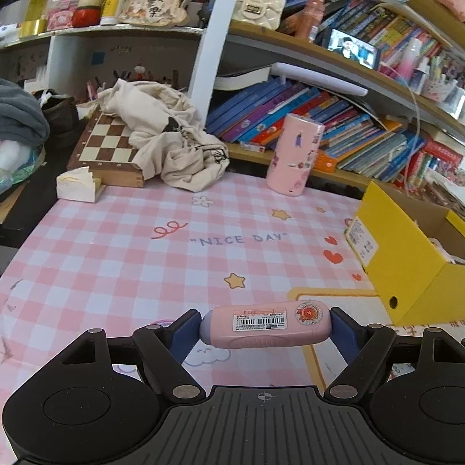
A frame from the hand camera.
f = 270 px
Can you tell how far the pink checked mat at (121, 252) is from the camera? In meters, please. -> 0.305 m
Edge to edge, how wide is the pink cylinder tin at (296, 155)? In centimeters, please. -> 8.8 cm
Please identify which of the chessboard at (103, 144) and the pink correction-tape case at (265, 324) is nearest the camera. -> the pink correction-tape case
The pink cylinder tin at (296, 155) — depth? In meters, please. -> 0.513 m
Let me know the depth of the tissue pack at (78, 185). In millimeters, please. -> 343 mm
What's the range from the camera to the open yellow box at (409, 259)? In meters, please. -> 0.325 m
